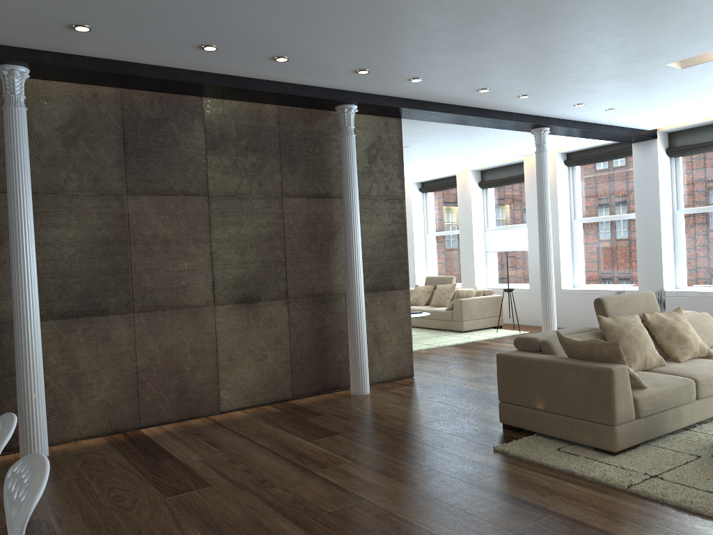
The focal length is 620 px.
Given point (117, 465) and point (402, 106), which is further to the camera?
point (402, 106)

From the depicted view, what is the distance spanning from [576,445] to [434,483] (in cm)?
115

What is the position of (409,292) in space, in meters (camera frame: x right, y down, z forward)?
(0.59, 0.28, 6.92)

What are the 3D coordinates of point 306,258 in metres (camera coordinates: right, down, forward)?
(-0.51, -0.09, 6.19)

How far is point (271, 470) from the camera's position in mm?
4062

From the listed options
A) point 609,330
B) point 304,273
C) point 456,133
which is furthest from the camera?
point 456,133

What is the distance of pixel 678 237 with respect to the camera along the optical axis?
9128mm

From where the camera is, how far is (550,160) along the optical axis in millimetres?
10568

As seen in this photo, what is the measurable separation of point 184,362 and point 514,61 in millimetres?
3906

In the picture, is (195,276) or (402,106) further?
(402,106)

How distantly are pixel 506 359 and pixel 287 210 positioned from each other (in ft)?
8.61

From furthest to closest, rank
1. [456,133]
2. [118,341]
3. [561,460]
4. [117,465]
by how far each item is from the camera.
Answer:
[456,133] > [118,341] > [117,465] > [561,460]

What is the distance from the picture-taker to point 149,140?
5.35 m

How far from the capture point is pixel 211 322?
18.5 ft

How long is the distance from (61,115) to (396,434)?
145 inches

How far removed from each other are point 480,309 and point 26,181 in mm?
7761

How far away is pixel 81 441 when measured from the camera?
5.00 m

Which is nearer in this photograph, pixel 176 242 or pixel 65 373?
pixel 65 373

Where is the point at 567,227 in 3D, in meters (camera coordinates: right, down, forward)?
(3.62, -0.69, 10.61)

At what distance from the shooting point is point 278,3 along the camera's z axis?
389 cm

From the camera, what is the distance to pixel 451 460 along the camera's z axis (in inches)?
161

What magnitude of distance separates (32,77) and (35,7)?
117 cm

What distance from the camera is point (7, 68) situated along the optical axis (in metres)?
4.48
